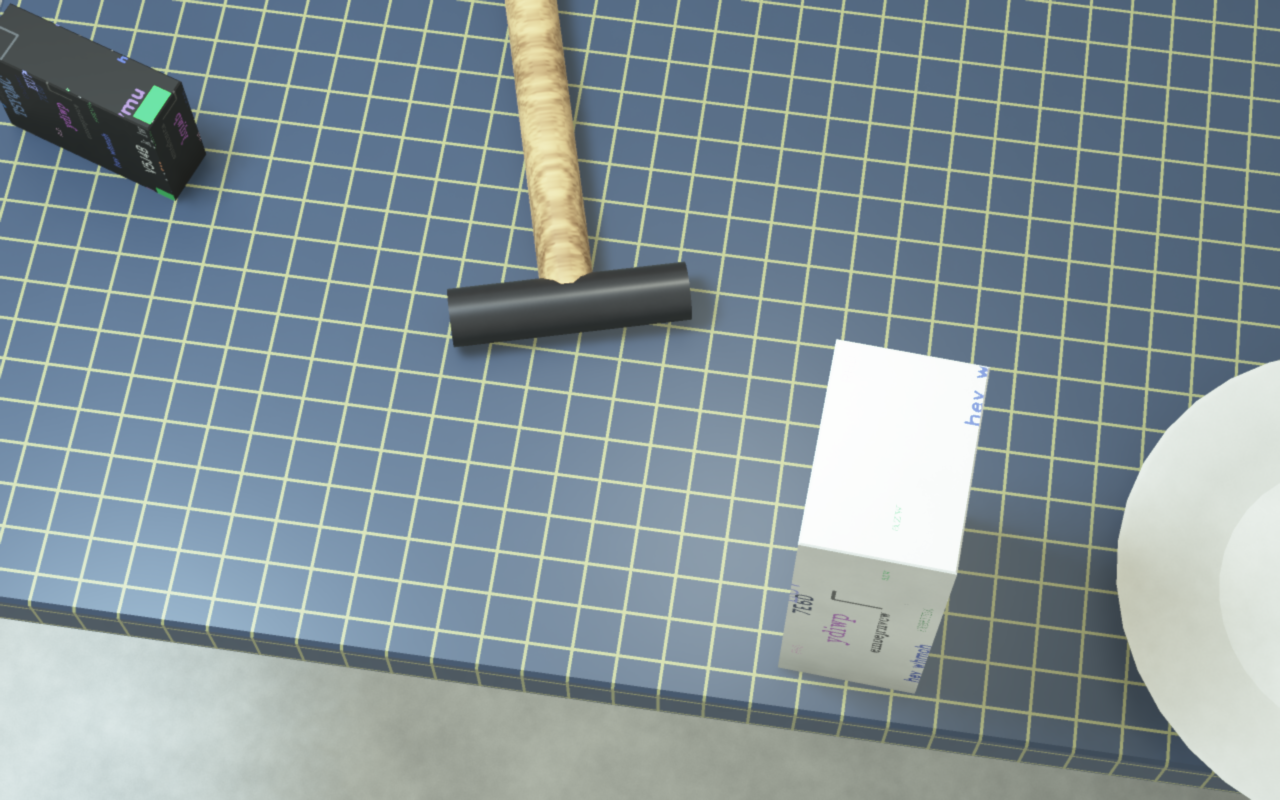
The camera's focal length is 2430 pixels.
the hammer @ [558, 220] observed depth (centimetres) = 111.9
distance camera to the box @ [97, 103] (centimetres) = 109.4
nearer of the point at [926, 393] and the point at [894, 760] = point at [926, 393]
